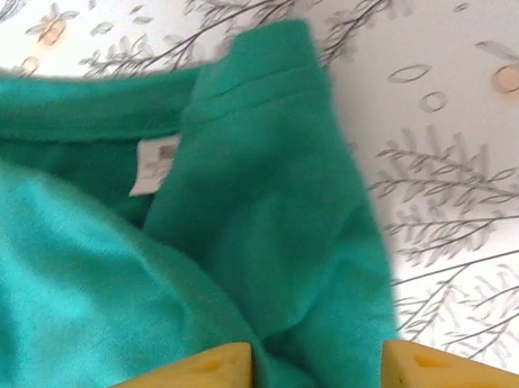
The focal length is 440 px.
jaw alignment to the white neck tag:
Left 5.2 centimeters, up 2.0 centimeters.
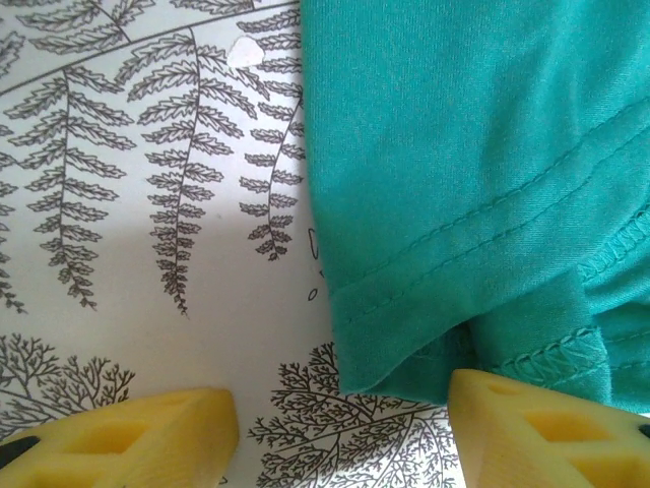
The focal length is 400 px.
jaw alignment to the shirt at pixel <457, 153>:
Right 2.6 centimeters, up 5.2 centimeters.
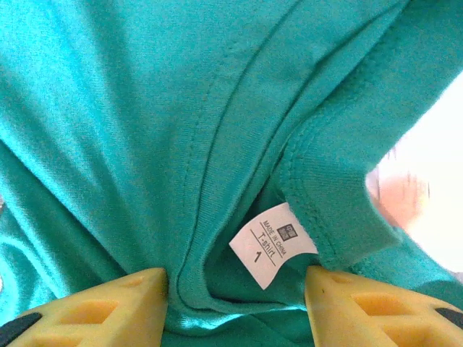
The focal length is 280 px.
jaw alignment to the collar at pixel <325, 210>:
Right 2.4 centimeters, up 2.9 centimeters.
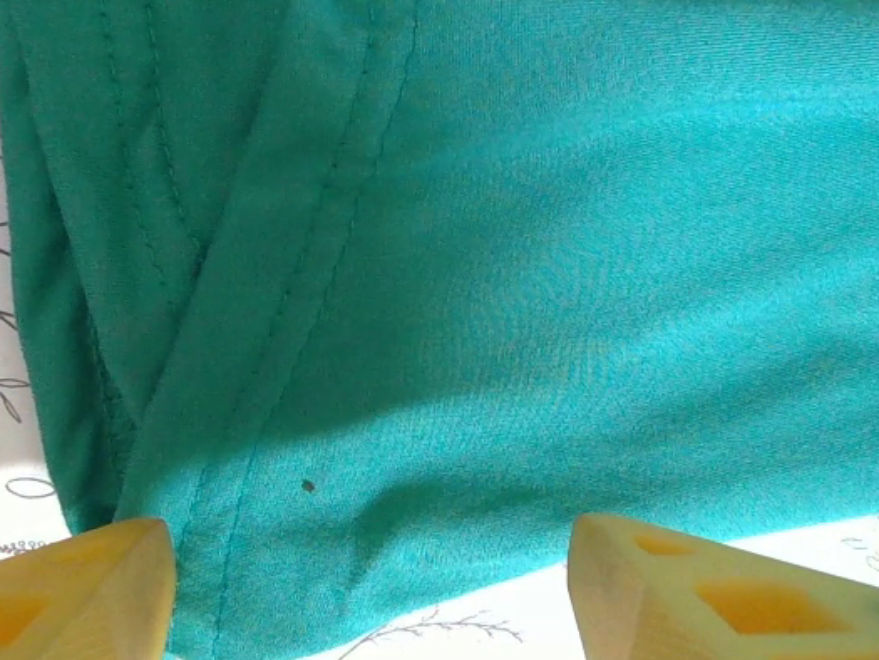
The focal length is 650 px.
jaw alignment to the stitched hem at pixel <305, 292>:
Left 1.1 centimeters, up 2.6 centimeters.
